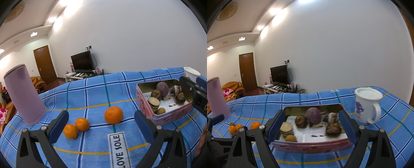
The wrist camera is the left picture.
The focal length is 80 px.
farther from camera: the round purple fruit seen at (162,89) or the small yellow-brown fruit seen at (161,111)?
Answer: The round purple fruit is farther.
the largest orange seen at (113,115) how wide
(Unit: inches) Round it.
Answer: It's about 2 in across.
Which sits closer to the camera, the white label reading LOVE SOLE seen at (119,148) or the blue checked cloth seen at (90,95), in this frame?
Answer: It looks like the white label reading LOVE SOLE is nearer.
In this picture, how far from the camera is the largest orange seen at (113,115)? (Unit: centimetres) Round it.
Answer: Close to 17 cm.
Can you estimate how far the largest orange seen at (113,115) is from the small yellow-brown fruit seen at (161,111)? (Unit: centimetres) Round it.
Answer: They're about 12 cm apart.
